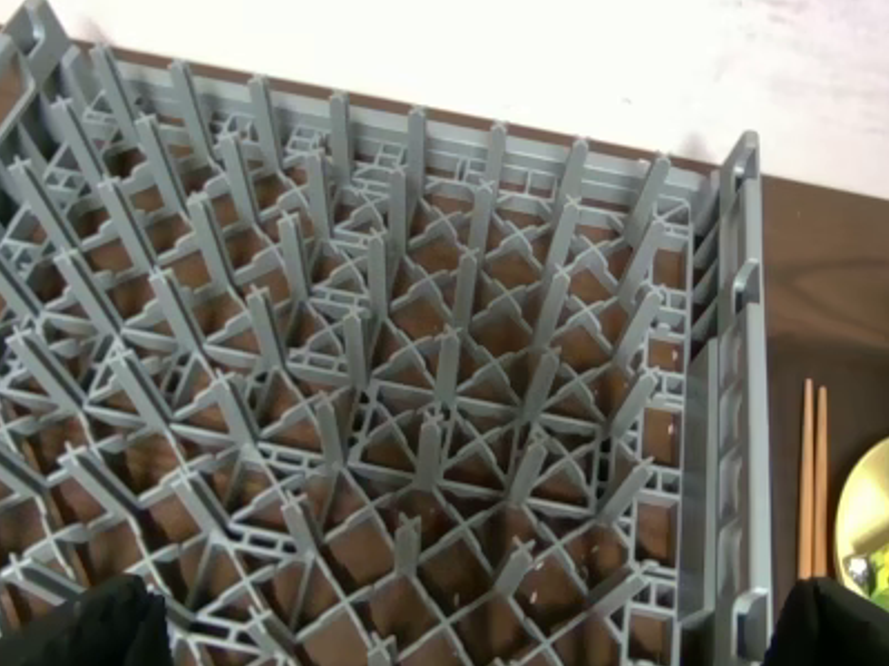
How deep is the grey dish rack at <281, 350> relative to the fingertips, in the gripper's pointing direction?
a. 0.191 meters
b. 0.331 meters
b
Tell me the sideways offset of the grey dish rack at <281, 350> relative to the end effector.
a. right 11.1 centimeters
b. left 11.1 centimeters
b
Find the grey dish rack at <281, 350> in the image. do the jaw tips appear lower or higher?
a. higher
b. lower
b
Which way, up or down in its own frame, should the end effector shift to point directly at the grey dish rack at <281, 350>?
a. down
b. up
a
